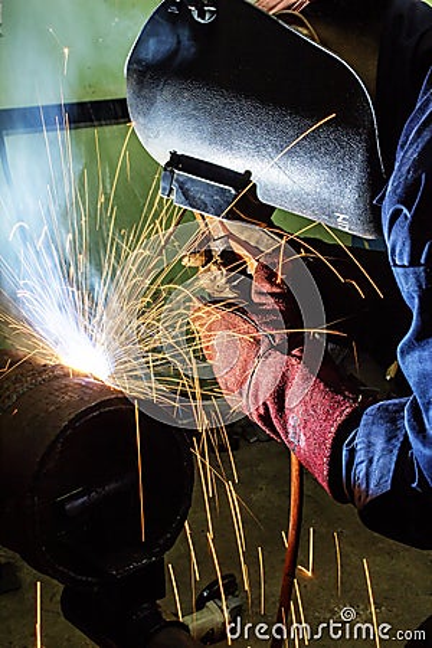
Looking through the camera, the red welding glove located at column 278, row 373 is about 1.3 metres away.
